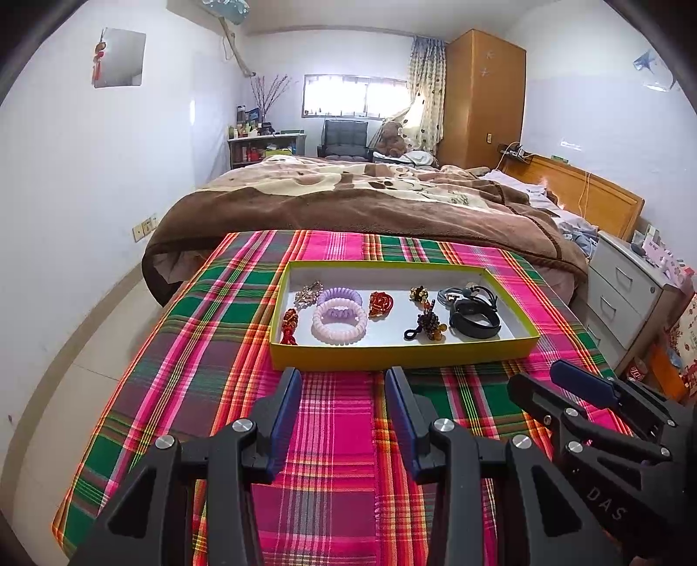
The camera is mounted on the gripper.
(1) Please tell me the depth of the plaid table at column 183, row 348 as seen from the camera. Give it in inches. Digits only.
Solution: 9.4
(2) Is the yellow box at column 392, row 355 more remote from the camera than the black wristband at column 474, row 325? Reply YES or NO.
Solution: NO
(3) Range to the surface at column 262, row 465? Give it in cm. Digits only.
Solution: 6.4
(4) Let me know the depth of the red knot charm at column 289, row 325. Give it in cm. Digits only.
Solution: 26.9
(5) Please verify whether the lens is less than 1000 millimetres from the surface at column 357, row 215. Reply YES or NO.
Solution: YES
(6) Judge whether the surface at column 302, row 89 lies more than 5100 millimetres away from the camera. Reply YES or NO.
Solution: NO
